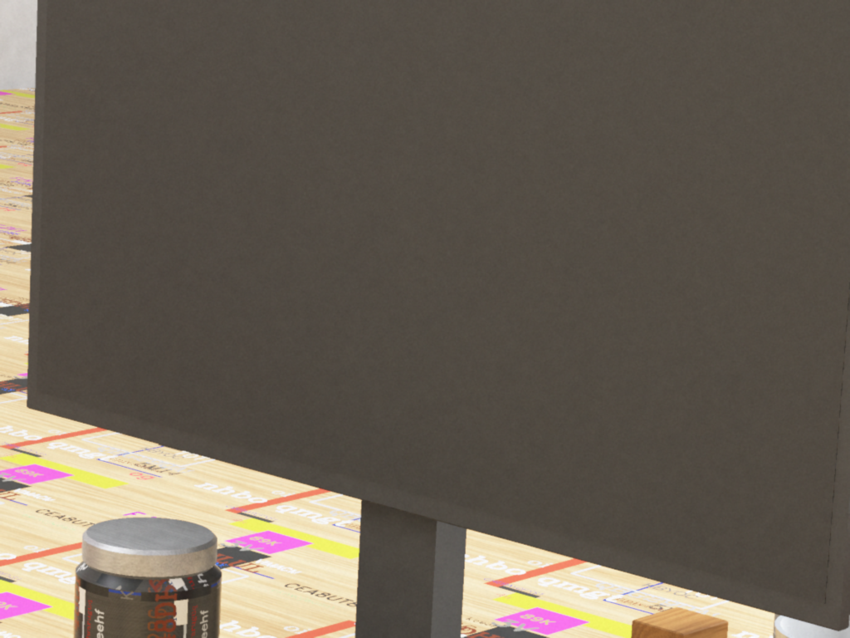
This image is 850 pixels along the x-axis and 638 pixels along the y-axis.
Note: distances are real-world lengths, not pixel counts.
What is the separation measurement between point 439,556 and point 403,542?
24 millimetres

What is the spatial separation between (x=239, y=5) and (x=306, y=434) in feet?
0.78

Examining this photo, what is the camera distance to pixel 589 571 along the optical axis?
2.08m

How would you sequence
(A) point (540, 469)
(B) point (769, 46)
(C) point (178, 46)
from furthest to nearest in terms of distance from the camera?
(C) point (178, 46)
(A) point (540, 469)
(B) point (769, 46)

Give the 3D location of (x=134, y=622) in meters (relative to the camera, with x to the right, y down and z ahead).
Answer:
(-0.144, 0.151, 1.548)

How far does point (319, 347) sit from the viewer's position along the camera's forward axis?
1.69 meters

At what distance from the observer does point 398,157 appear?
1638 mm

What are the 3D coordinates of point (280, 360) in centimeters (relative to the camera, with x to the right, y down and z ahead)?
(-7.9, 2.3, 171.2)

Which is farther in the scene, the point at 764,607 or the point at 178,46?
the point at 178,46

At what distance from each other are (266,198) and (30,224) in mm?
1651

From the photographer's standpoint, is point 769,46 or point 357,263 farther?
point 357,263

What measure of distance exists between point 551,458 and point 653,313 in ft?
0.34

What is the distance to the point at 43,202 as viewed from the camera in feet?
6.00

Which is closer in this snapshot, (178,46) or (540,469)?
(540,469)

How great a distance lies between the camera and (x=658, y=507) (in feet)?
5.08

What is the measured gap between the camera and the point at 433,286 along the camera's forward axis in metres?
1.63

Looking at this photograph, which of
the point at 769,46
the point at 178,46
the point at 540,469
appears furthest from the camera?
the point at 178,46

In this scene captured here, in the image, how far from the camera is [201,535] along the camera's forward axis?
157.9cm

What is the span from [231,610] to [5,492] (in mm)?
318

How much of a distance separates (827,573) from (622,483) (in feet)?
0.41

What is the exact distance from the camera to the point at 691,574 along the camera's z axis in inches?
60.59

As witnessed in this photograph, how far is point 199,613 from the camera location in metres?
1.56

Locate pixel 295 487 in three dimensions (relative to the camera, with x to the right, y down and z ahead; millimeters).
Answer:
(-94, 122, 2265)
